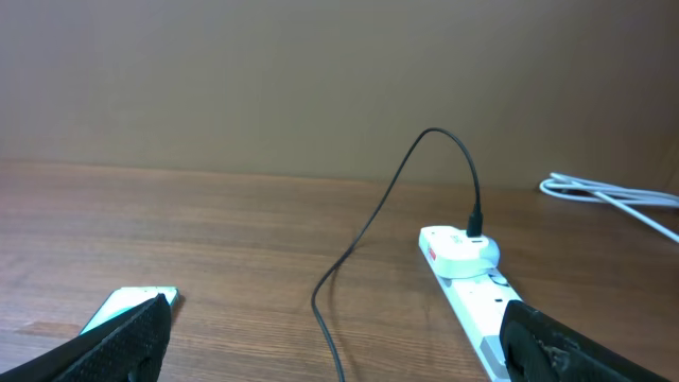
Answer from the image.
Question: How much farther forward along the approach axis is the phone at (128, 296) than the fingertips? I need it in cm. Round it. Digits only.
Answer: 19

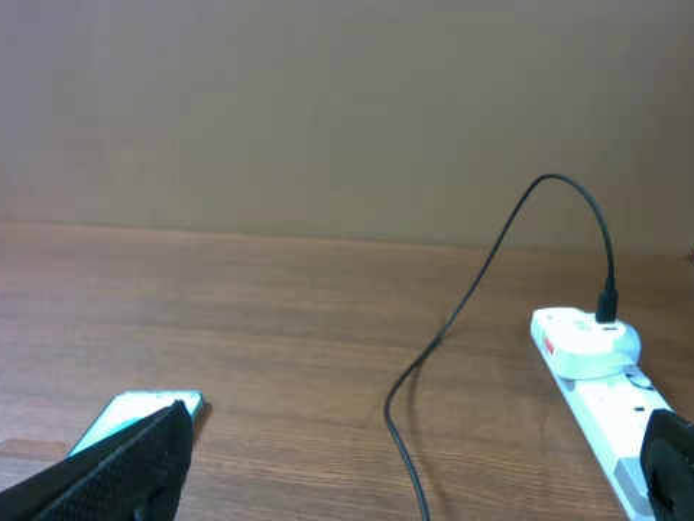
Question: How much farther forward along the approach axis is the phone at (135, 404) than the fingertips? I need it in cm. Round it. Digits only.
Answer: 19

